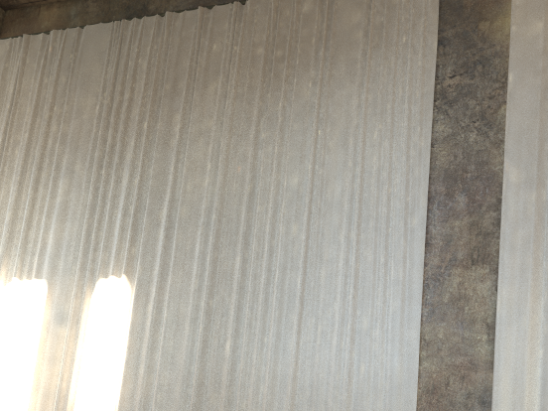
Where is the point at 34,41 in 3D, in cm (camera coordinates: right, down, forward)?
(-392, -265, 1487)

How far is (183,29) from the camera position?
540 inches

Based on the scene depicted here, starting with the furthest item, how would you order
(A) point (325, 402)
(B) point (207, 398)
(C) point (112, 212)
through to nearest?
1. (C) point (112, 212)
2. (B) point (207, 398)
3. (A) point (325, 402)

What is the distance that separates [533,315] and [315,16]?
5415 millimetres

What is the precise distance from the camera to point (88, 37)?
14.4 meters

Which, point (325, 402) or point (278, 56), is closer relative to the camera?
point (325, 402)

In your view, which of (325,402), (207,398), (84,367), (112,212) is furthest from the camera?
(112,212)

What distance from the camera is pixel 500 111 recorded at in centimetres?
1132

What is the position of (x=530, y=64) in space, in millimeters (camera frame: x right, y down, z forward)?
(3239, -1765, 11221)

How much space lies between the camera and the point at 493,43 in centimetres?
1172

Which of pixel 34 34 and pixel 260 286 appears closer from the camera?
pixel 260 286

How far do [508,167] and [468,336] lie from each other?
7.06ft

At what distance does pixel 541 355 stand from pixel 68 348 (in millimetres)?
6506

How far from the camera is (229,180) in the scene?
40.7 feet

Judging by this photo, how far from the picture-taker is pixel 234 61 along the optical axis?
42.9 feet

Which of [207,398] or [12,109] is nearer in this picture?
[207,398]

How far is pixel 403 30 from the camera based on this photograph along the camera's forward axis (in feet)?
39.9

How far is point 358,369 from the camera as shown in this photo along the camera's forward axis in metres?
10.6

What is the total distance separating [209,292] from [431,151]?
347cm

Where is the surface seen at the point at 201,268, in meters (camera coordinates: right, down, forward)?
(-1.00, 0.87, 12.00)

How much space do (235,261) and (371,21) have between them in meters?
3.81

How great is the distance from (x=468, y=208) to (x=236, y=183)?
3.24 meters

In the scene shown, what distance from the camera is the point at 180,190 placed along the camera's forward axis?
12.7 m
